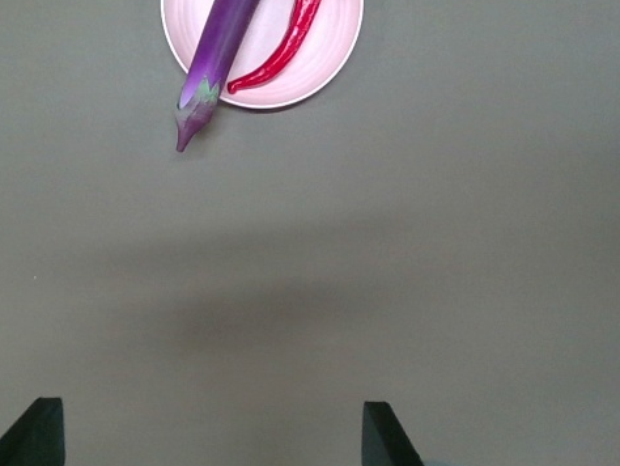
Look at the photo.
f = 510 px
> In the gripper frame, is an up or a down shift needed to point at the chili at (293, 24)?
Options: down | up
up
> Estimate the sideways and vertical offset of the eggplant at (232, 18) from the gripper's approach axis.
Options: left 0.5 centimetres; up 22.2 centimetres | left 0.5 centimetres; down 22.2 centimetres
left 0.5 centimetres; up 22.2 centimetres
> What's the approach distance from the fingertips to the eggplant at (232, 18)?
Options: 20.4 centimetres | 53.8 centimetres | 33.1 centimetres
33.1 centimetres
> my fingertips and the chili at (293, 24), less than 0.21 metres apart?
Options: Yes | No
No
